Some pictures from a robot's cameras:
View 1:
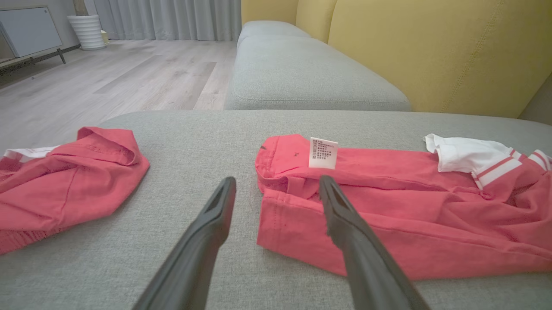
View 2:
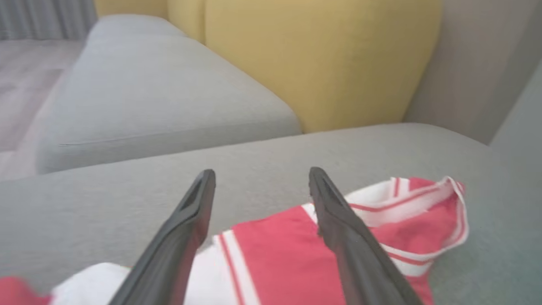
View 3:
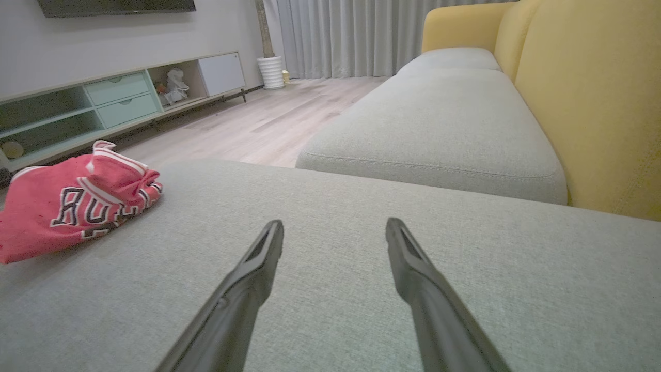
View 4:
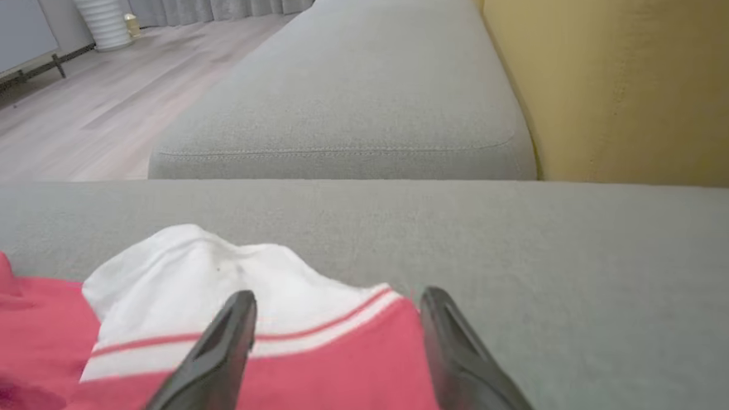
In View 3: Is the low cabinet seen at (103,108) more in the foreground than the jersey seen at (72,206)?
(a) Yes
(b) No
(b)
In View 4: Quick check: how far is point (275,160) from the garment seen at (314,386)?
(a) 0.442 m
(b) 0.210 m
(a)
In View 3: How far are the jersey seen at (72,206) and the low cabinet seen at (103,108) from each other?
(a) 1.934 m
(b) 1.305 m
(a)
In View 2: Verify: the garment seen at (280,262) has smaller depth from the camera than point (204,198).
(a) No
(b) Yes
(a)
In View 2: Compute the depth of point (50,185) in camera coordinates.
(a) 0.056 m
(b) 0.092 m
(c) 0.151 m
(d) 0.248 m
(d)
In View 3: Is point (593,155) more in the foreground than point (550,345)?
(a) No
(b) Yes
(a)
